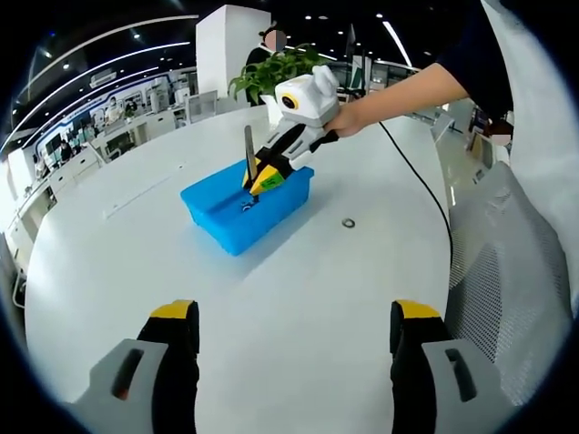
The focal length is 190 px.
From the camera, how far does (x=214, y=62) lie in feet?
7.26

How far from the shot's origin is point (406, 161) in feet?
1.51

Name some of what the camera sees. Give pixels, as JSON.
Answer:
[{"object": "mesh chair", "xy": [508, 270]}]

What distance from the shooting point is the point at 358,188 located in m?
0.34

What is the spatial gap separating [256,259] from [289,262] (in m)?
0.04

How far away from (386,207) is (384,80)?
6199 mm

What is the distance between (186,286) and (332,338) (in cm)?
16.8

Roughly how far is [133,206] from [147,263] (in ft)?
0.63

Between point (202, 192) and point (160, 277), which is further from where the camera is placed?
point (202, 192)

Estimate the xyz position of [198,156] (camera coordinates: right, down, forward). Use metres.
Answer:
(-0.260, -0.174, 0.488)

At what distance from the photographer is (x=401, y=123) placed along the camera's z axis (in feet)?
3.16

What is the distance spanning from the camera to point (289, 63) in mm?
511

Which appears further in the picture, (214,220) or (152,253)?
(152,253)

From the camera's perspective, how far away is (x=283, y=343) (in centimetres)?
14.7

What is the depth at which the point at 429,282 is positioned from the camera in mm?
182

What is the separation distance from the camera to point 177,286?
18.8 centimetres

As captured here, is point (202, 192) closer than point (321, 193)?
Yes

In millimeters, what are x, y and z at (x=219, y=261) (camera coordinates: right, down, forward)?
(-85, 54, 220)
